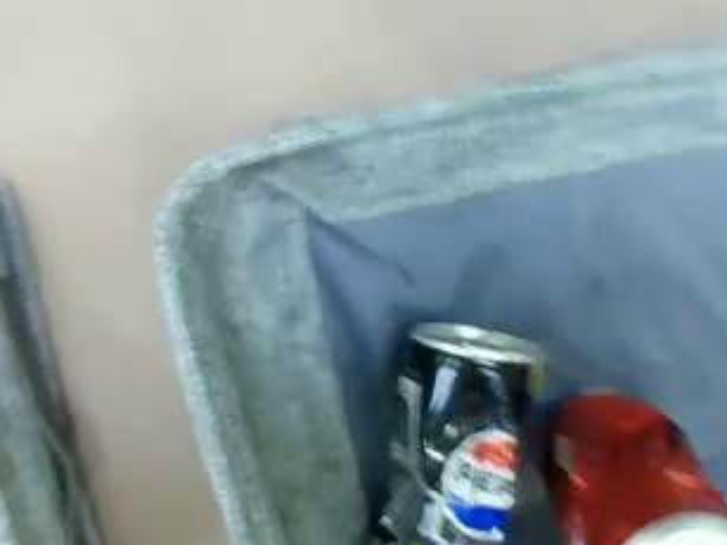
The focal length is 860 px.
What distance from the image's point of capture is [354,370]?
34.0 cm

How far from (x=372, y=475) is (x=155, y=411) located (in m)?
0.096

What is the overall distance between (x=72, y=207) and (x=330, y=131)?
0.477 feet

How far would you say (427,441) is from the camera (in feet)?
1.005

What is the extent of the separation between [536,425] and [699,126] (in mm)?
139

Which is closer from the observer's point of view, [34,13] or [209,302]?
[209,302]

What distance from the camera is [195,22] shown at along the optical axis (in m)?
0.336

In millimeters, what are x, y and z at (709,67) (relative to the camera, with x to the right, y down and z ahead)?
(106, -67, 251)

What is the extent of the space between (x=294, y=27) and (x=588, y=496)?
210mm

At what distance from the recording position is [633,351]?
0.337 m

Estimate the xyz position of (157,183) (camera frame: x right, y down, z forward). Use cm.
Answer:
(-8.4, -3.7, 34.4)

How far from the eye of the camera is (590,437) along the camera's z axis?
307 mm

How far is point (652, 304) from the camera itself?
335 millimetres

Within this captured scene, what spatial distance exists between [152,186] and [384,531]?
16.7 centimetres

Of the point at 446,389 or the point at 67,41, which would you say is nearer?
the point at 446,389

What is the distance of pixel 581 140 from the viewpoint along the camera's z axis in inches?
12.77

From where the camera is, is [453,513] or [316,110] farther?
[316,110]

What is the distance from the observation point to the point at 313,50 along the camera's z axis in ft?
1.099

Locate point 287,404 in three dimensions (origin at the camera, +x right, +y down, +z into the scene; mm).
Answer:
(-31, 51, 337)

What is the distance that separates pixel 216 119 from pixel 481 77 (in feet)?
0.347

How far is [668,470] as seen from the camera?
0.890 feet
